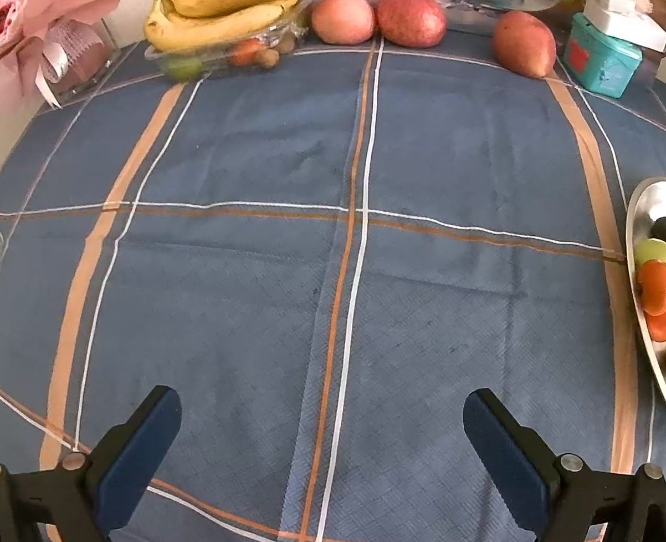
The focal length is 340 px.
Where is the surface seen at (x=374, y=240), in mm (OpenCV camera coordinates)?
(28, -20, 224)

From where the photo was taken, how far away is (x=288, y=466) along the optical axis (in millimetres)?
169

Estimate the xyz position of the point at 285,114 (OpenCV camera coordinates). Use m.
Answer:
(-0.042, -0.142, 0.284)

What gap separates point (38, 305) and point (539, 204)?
0.448 m

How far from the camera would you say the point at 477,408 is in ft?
0.307

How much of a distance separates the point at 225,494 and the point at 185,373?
82 millimetres

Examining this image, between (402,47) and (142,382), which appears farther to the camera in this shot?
(402,47)

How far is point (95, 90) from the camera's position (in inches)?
15.36

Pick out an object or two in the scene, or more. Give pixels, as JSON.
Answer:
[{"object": "pink bouquet", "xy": [31, 29]}]

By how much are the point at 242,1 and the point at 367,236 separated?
308mm

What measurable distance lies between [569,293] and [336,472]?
0.191 m

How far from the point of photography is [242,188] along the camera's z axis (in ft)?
0.834

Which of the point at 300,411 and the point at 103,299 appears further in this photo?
the point at 103,299

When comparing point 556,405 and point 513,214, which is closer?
point 556,405

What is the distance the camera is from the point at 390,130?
0.869 ft

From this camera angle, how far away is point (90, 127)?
13.39 inches

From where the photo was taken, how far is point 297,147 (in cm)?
26.5

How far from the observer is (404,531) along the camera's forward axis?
0.484 feet
